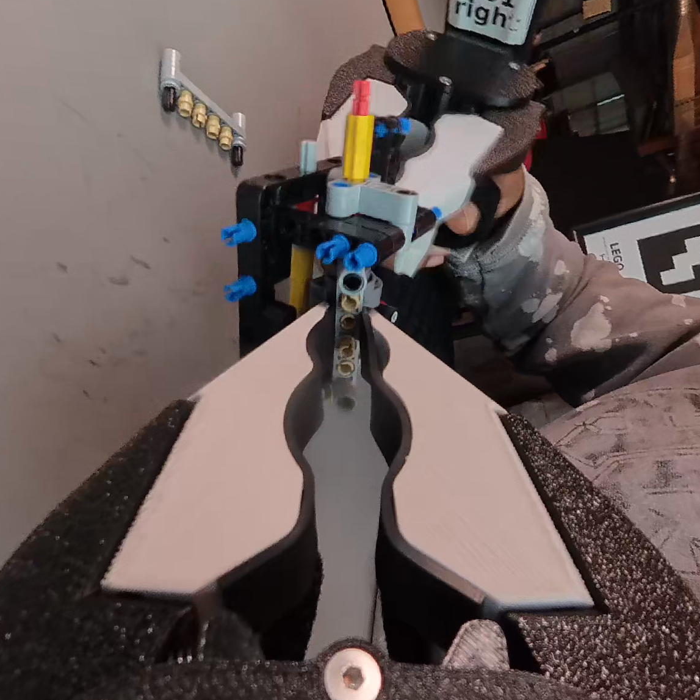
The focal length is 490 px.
From this vantage point, how far off is the small brick assembly at <336, 213>?
1) 138 mm
2) 37 mm
3) 72 mm
1)
the camera and point <63, 657> less than 100 mm apart?
1) Yes
2) No
1)
Between point <448, 325> and point <73, 593>, which is further from where the shot was taken?
1) point <448, 325>
2) point <73, 593>
1)
Which is at a greater distance from the camera, point <120, 595> or point <174, 376>?
1) point <174, 376>
2) point <120, 595>
1)
Estimate the true distance between the small brick assembly at <336, 213> and point <448, 325>.
1) 562 mm
2) 318 mm
3) 102 mm
4) 180 mm
2)
What is the distance between point <468, 101> and point <539, 313>, measured point to point?
1) 170 mm
2) 251 mm
3) 544 mm
4) 369 mm
2)
Is the gap between the camera and point <539, 313> smaller than 210 mm?
1) Yes
2) No
2)
